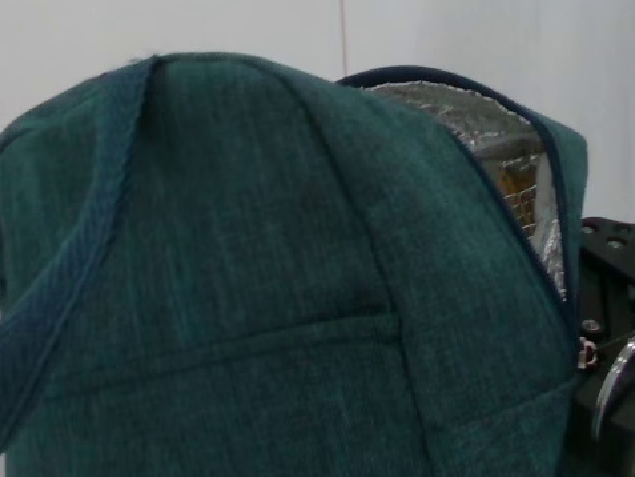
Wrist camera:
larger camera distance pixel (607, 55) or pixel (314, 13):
pixel (607, 55)
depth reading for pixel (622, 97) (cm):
104.5
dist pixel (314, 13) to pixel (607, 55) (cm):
54.2
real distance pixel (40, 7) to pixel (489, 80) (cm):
47.7
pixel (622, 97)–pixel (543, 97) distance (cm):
22.0
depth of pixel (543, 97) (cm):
87.8
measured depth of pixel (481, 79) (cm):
77.9
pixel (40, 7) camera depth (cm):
42.8
